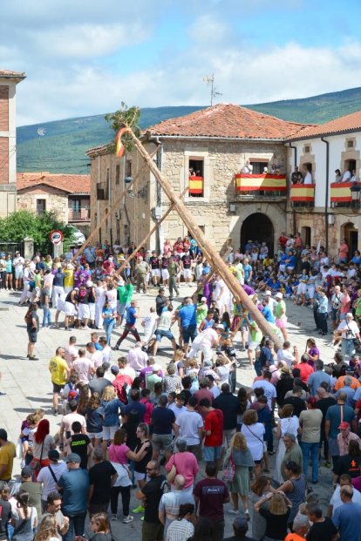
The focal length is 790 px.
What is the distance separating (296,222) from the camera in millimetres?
31906

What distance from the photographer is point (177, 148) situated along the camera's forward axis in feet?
101

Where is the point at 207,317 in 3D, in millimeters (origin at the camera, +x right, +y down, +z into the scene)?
(559, 991, 16719)

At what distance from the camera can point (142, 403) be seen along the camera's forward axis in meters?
10.9

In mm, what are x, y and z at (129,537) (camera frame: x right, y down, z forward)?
(-604, 3171, 9414)

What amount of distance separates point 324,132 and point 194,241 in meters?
6.36

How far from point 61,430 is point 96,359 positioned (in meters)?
3.00

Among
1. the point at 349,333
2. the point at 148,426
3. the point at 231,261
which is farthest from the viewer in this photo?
the point at 231,261

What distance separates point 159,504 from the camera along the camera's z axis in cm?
842

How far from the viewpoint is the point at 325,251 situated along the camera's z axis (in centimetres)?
2948

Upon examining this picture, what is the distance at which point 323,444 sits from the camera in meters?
12.1

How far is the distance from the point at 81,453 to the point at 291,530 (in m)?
2.69

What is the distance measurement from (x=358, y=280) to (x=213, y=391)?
12.5 meters

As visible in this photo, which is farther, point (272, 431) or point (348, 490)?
point (272, 431)

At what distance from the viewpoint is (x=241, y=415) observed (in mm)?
11422

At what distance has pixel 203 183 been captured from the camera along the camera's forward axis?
31.5m

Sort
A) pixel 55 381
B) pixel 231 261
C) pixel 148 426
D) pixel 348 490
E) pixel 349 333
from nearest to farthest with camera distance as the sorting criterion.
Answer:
pixel 348 490, pixel 148 426, pixel 55 381, pixel 349 333, pixel 231 261

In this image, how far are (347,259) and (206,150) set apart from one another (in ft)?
24.3

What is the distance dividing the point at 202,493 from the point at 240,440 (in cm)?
140

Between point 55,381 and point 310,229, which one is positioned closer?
point 55,381

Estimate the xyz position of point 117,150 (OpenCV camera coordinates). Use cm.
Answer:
(-160, -305, 2012)

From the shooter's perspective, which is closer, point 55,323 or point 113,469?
point 113,469

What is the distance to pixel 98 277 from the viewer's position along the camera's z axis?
88.4 ft
